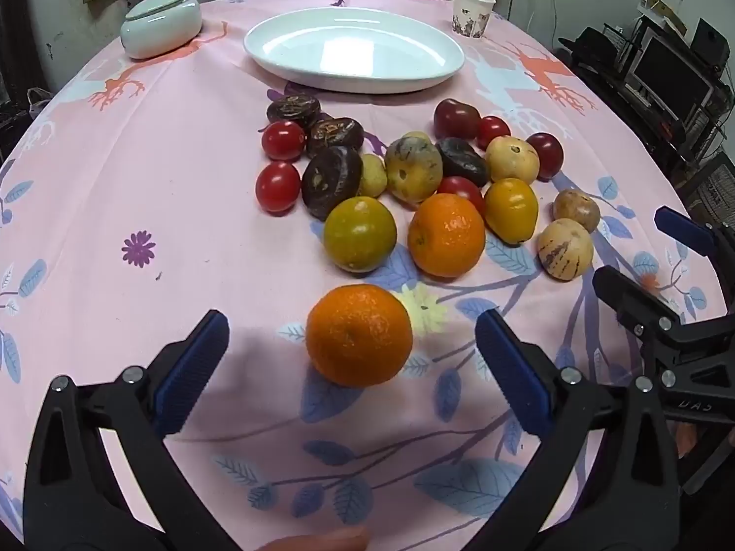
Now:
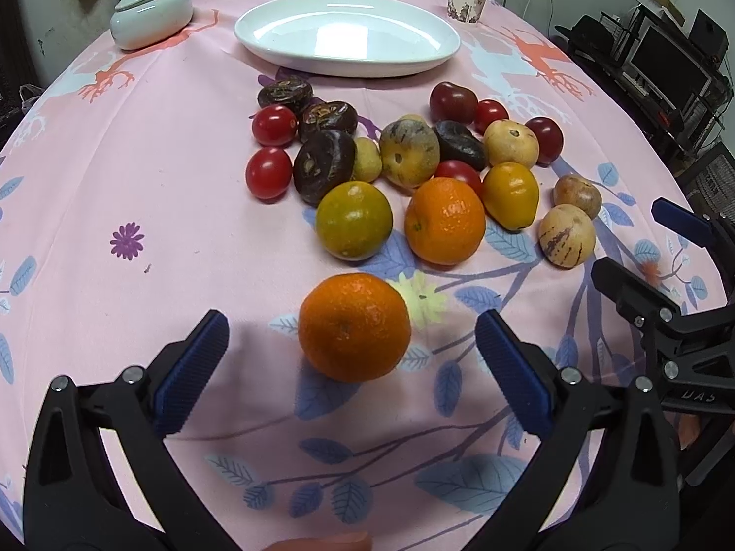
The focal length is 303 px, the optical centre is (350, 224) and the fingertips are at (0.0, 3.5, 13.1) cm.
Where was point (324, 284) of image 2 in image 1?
[331, 295]
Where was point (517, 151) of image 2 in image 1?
[517, 167]
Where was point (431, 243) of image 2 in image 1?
[433, 256]
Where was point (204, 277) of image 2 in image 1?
[214, 286]
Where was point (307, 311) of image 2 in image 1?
[314, 320]
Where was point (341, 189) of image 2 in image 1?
[347, 204]
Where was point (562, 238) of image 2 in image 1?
[560, 251]
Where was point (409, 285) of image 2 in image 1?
[411, 296]
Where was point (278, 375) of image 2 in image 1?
[285, 381]
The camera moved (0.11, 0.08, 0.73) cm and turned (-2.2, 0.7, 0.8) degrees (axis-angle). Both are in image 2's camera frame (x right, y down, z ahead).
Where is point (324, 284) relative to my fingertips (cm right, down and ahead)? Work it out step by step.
Same point in image 1: (331, 295)
Lens distortion: small
With the camera's turn undone = (331, 295) rotated by (2.2, -0.7, -0.8) degrees = (328, 283)
Shift in x = 328 − 324 = 4 px, too small to triangulate
Depth ≈ 11.7 cm
Right of the camera = (x − centre x) × depth / focal length = (324 − 350) × 11.7 / 303 = -1.0 cm
Down from the camera = (y − centre y) × depth / focal length = (284 − 224) × 11.7 / 303 = 2.3 cm
From the fingertips = (right, down, depth) − fingertips = (-1.0, 2.3, 11.7) − (0.0, 3.5, 13.1) = (-1.0, -1.2, -1.4) cm
Would the fingertips close on that exact spot? maybe
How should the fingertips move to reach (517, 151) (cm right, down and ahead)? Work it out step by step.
Same point in image 1: (517, 167)
Lens distortion: too large to triangulate
Depth ≈ 18.7 cm
Right of the camera ≈ 11.8 cm
Down from the camera ≈ -5.2 cm
From the fingertips = (right, down, depth) − fingertips = (11.8, -5.2, 18.7) − (0.0, 3.5, 13.1) = (11.8, -8.7, 5.6) cm
Would the fingertips close on that exact spot? no
